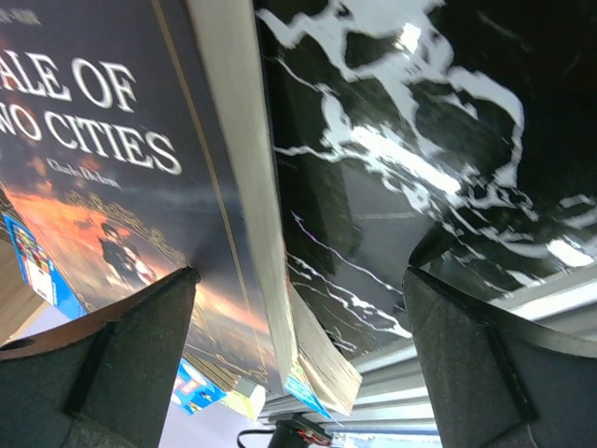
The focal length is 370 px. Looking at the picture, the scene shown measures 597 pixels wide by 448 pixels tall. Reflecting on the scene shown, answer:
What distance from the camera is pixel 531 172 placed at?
0.096 metres

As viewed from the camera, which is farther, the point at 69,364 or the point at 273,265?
the point at 273,265

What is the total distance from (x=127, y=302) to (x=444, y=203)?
0.102 meters

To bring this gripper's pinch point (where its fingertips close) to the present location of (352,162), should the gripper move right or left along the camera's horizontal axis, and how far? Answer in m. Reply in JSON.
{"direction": "right", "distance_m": 0.018}

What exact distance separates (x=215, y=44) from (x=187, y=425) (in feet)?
3.102

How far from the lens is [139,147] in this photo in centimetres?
11.2

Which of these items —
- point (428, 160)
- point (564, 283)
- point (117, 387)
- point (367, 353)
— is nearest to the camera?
point (117, 387)

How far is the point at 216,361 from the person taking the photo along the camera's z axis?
21.1cm

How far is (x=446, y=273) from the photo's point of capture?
0.144m

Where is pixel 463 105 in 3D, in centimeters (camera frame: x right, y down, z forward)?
(4.0, -3.1, 9.1)

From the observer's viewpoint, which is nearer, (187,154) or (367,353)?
(187,154)

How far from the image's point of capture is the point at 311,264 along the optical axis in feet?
0.605

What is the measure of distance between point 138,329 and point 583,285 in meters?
0.144

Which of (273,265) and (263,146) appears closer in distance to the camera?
(263,146)

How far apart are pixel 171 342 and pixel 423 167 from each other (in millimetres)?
100

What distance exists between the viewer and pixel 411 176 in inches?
4.54

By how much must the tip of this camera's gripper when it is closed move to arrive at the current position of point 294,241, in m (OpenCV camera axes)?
(-0.002, -0.013, 0.026)

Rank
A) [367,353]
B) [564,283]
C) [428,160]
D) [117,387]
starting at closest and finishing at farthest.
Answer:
[117,387] < [428,160] < [564,283] < [367,353]

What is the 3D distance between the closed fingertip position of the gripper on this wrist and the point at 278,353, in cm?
4.9

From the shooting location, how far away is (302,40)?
0.315ft

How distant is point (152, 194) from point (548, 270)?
136 mm

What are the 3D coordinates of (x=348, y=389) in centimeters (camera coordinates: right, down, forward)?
(3.4, 11.9, 26.8)

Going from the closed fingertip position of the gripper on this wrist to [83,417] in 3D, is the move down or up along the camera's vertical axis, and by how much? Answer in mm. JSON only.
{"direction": "down", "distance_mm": 19}

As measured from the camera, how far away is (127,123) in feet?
0.351

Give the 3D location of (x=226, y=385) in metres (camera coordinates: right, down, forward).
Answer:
(-0.052, 0.107, 0.249)

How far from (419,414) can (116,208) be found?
27.4 cm

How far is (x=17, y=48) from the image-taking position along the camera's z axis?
0.106 metres
